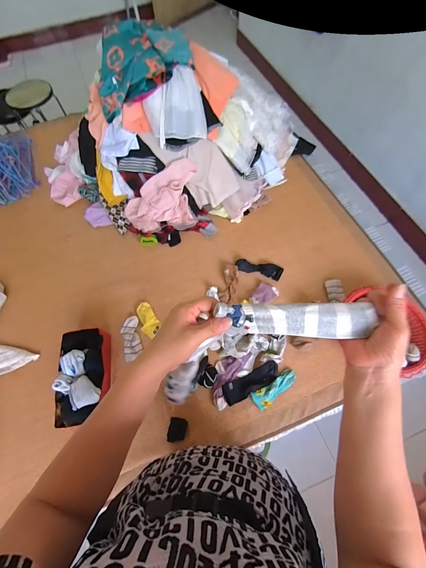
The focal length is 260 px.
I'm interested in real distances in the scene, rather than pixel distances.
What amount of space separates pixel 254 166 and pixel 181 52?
48.1 cm

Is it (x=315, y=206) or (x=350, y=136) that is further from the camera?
(x=350, y=136)

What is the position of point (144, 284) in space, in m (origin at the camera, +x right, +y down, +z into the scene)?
(-0.271, 0.001, 1.038)

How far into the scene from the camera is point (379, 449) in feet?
0.999

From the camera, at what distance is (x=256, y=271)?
1023 millimetres

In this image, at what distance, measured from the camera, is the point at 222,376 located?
0.863 metres

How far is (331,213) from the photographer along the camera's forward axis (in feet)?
3.640

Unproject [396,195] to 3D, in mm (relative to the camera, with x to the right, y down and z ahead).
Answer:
(1065, -514, 1534)

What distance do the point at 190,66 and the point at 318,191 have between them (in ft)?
2.321

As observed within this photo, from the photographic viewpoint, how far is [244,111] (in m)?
1.110

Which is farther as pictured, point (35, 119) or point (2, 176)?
point (35, 119)

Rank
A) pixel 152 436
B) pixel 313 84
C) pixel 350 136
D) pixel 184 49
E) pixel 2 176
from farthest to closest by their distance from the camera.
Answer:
pixel 313 84
pixel 350 136
pixel 2 176
pixel 184 49
pixel 152 436

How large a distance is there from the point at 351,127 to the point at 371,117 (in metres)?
0.149

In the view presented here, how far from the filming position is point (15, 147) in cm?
126.7

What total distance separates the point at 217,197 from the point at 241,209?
4.45 inches

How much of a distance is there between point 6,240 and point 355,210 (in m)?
1.500

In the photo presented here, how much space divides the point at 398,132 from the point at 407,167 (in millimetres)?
188

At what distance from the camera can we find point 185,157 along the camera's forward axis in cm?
102.7

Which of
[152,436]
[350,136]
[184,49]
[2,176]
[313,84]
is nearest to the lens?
[152,436]

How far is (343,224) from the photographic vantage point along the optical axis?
1079mm

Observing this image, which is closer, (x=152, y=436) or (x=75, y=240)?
(x=152, y=436)

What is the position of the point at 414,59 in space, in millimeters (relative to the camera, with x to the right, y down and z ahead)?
(931, -1040, 1222)

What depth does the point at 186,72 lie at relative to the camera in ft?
3.214
